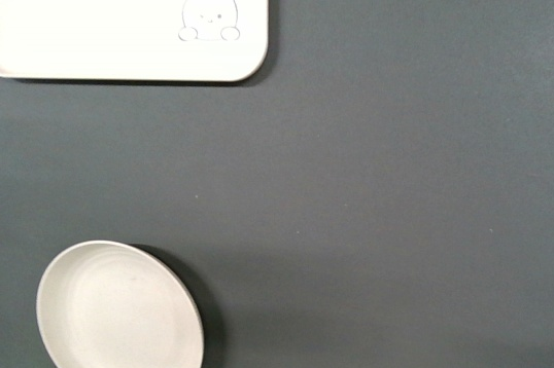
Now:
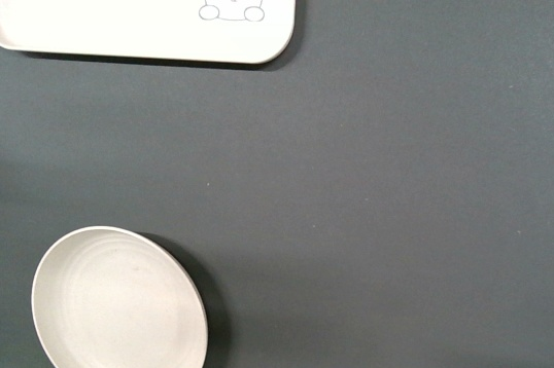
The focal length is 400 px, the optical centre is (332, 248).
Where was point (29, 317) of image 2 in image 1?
[35, 327]
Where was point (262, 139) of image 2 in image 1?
[244, 151]
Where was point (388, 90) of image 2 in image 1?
[361, 101]
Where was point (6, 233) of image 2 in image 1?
[10, 250]
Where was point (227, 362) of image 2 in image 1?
[223, 363]
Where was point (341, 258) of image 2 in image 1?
[325, 261]
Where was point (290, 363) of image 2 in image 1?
[283, 362]
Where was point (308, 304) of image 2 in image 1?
[296, 306]
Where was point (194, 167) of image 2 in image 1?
[182, 180]
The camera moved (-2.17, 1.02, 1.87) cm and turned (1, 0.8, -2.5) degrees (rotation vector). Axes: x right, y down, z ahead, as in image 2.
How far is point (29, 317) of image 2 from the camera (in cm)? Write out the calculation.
Same point in image 1: (35, 327)
Lens distortion: small
Corrected for the turn = (35, 327) rotated by (-1, -0.8, 2.5) degrees = (22, 322)
Parallax in x = 22 − 29 = -7 px, too small to triangulate
Depth ≈ 45.5 cm
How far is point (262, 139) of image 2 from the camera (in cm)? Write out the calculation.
Same point in image 1: (244, 151)
Lens distortion: small
Corrected for the turn = (244, 151) rotated by (-1, -0.8, 2.5) degrees = (243, 154)
Parallax in x = 243 − 262 = -19 px
Pixels from centre = 243 − 332 = -89 px
Depth = (focal length × move right − pixels from centre × move ahead) ÷ parallax = (400 × (-2.17) − (-89) × 1.87) ÷ (-19) = (-868 − (-166.43)) ÷ (-19) = -701.57 ÷ (-19) = 36.9 cm
